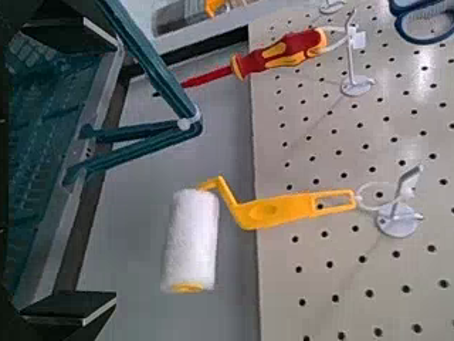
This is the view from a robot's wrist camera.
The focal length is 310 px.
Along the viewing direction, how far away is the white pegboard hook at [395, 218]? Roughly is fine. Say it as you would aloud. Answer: twenty-seven centimetres
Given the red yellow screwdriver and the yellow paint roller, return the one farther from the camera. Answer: the red yellow screwdriver
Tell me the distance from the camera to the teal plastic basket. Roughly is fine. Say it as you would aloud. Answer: thirty-four centimetres
